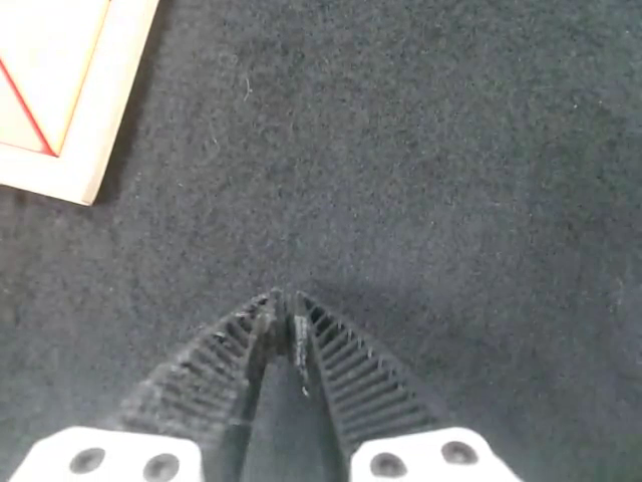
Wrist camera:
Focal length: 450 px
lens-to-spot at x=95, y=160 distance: 149 millimetres.
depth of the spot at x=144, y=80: 158 millimetres.
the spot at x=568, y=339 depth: 153 millimetres.
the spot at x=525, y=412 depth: 151 millimetres.
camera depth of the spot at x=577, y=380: 152 millimetres.
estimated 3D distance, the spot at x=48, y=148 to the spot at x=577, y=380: 190 millimetres.
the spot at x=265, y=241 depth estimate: 154 millimetres.
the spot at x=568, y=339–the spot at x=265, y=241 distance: 107 millimetres.
